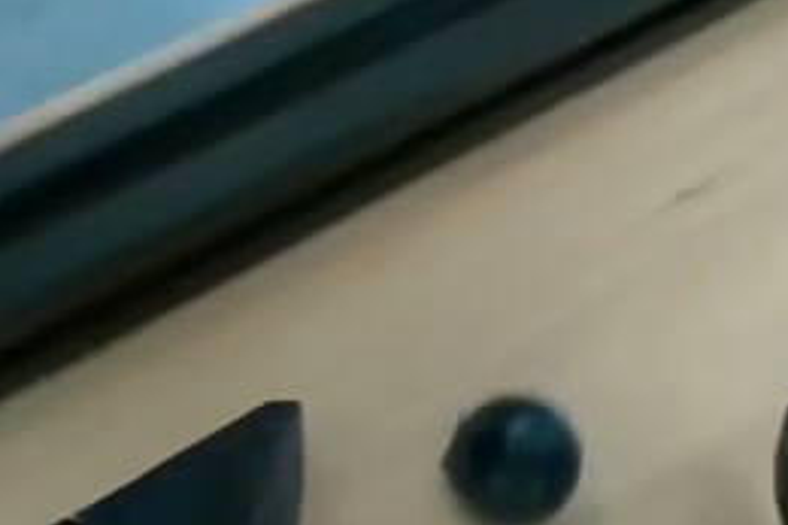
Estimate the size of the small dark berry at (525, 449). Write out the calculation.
Actual size ~ 1.5 cm
Edges: (468, 508), (562, 413)
Apparent size = sqrt((562 - 468)**2 + (508 - 413)**2) = 134 px
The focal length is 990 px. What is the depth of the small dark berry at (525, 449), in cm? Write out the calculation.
Distance = focal length * actual size / apparent size = 990 * 1.5 / 134 = 11.1 cm
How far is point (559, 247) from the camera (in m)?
0.127
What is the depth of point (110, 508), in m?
0.076
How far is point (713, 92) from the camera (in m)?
0.137
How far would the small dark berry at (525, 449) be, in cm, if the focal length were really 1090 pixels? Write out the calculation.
Distance = focal length * actual size / apparent size = 1090 * 1.5 / 134 = 12.2 cm
